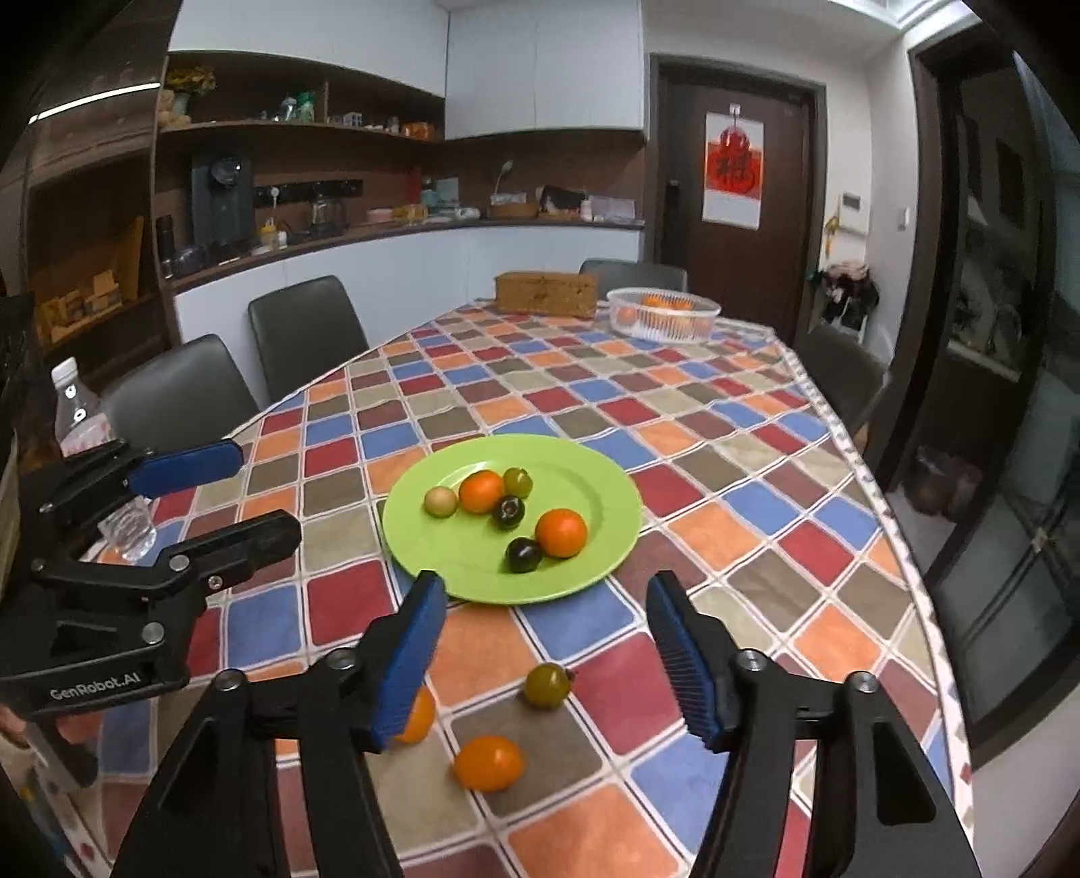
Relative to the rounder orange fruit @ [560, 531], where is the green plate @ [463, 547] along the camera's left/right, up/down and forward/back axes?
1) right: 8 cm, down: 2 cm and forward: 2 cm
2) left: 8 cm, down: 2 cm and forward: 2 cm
2
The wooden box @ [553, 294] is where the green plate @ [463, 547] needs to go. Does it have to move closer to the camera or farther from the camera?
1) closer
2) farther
2
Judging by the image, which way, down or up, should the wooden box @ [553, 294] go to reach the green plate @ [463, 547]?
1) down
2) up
1
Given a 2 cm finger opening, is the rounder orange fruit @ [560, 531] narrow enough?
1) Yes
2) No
2
